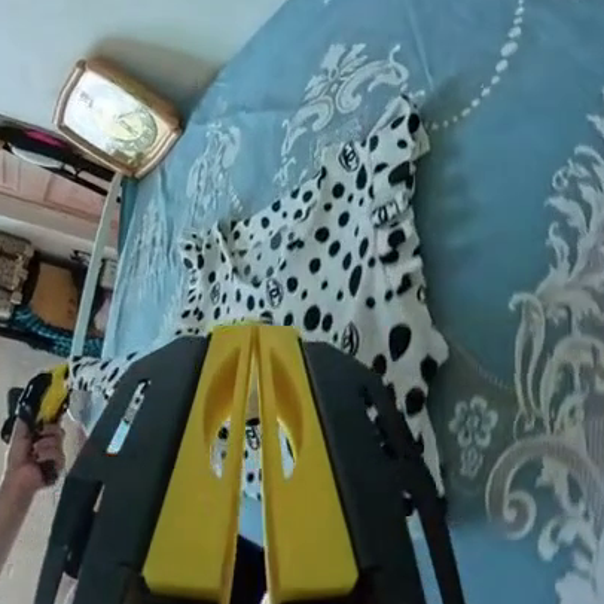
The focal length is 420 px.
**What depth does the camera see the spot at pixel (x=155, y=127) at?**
1258 mm.

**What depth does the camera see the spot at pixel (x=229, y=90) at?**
1006 mm.

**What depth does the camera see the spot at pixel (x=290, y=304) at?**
588 mm.

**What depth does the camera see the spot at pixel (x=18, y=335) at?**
2724 mm.

